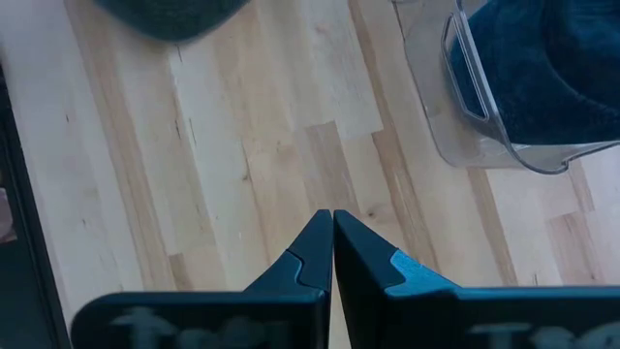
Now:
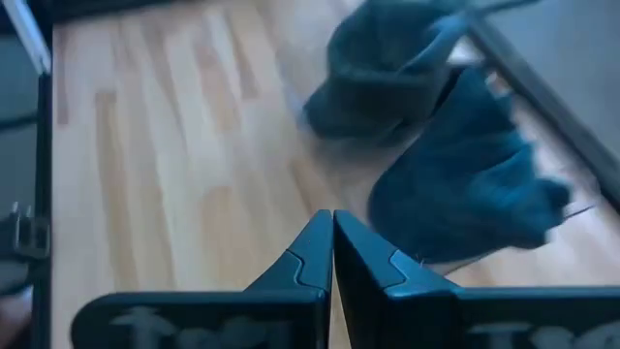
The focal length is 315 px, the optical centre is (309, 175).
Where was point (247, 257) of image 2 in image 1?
[279, 118]
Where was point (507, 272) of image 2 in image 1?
[604, 165]
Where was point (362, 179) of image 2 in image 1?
[443, 22]
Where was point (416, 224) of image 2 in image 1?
[530, 91]
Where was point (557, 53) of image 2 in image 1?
out of view
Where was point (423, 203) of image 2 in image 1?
[561, 58]
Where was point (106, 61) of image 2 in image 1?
out of view
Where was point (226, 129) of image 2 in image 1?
out of view
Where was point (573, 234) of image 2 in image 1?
out of view
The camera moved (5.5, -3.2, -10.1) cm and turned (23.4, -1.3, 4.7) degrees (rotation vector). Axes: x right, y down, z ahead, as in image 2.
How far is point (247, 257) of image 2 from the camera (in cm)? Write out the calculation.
In image 1: (279, 118)
Lens distortion: small
Corrected for the turn = (279, 118) rotated by (-23.4, 1.3, -4.7) degrees = (287, 251)
Parallax in x = 287 − 247 = 40 px
Pixels from centre = 287 − 309 = -22 px
Depth = (focal length × move right − pixels from centre × move ahead) / parallax = (315 × 5.5 − (-22) × (-10.1)) / 40 = (1732.5 − 222.2) / 40 = 1510.3 / 40 = 37.8 cm
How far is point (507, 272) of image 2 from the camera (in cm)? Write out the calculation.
In image 1: (604, 165)
Lens distortion: small
Corrected for the turn = (604, 165) rotated by (-23.4, 1.3, -4.7) degrees = (639, 273)
Parallax in x = 639 − 507 = 132 px
Pixels from centre = 639 − 309 = 330 px
Depth = (focal length × move right − pixels from centre × move ahead) / parallax = (315 × 5.5 − 330 × (-10.1)) / 132 = (1732.5 − (-3333)) / 132 = 5065.5 / 132 = 38.4 cm
